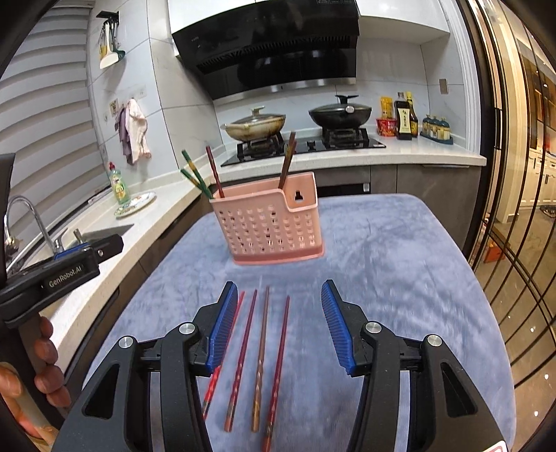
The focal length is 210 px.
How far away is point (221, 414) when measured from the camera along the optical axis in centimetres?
18.4

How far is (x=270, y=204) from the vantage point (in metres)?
0.347

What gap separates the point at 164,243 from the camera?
59.1cm

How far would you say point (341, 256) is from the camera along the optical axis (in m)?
0.385

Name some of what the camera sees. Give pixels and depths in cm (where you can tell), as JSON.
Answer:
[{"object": "pink perforated utensil holder", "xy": [275, 226], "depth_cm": 37.2}, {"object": "blue-grey cloth", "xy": [381, 265], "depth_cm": 34.3}, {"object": "glass door", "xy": [514, 208]}]

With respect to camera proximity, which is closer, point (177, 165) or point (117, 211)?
point (117, 211)

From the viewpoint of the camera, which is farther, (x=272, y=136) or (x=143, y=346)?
(x=272, y=136)

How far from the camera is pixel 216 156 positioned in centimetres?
122.3

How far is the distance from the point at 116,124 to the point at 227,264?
2.989 ft

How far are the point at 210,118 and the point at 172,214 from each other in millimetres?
850

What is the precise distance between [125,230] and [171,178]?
415 millimetres

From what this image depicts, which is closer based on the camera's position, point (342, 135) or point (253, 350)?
point (253, 350)

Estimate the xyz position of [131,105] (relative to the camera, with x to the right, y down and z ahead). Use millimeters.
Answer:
(-673, -581, 673)

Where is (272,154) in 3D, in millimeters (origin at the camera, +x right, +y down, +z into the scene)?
(-33, -368, 958)

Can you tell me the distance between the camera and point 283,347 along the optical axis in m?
0.257

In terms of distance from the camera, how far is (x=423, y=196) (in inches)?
31.51

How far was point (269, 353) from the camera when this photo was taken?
25.5 centimetres

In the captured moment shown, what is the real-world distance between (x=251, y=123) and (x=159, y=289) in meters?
0.793
